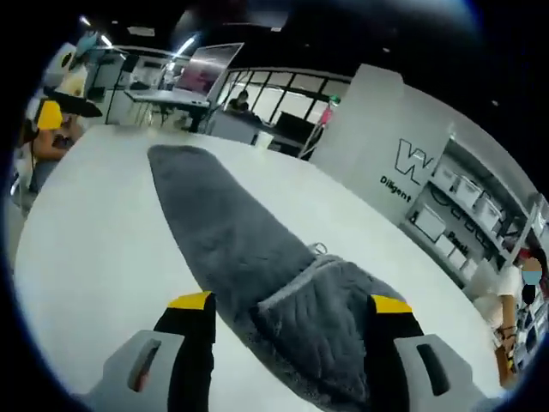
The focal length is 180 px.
(1) How far does the surface at <364, 181> lie from the point of view of this shot (feet)? No need to be exact.
Solution: 8
(2) How far does the surface at <412, 289> lie from the point of view of this shot (feet)? No need to be exact.
Solution: 1
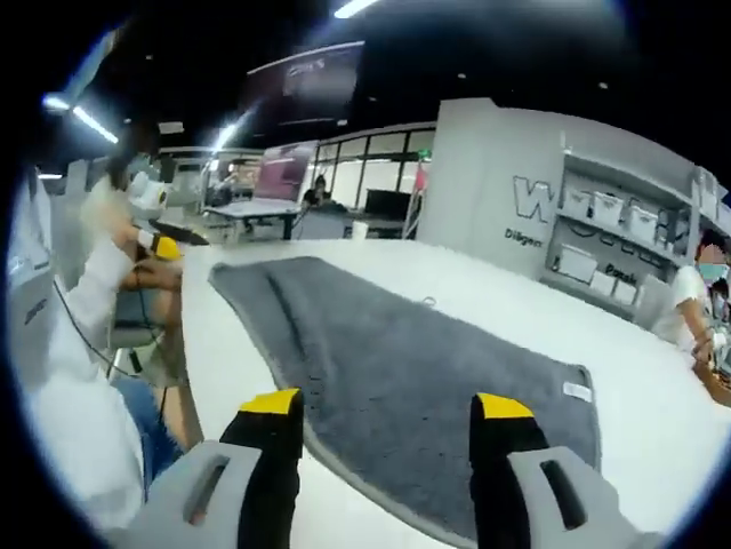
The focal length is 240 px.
(3) How far does the surface at <326, 328> lie from the point of view of this shot (feet)? No need to be exact.
Solution: 1
(4) How far does the surface at <348, 142> lie from the point of view of this shot (feet)? No need to be exact.
Solution: 16
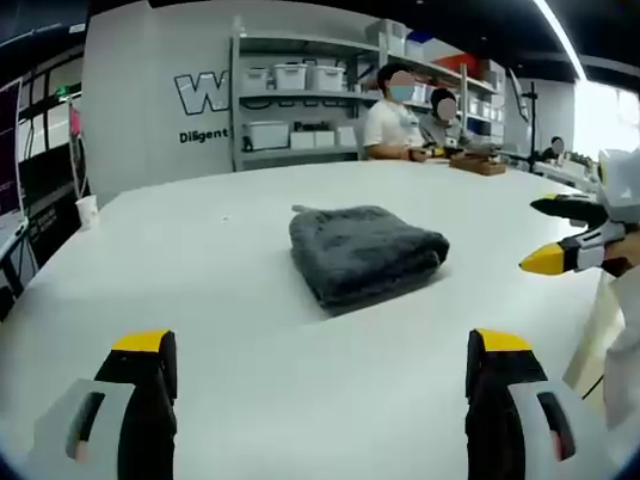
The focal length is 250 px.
(5) How far does the surface at <191, 102> lie from the point of view of this shot (feet)? No need to be exact.
Solution: 7
(6) How far does the surface at <208, 135> lie from the point of view of this shot (feet)? No need to be exact.
Solution: 8
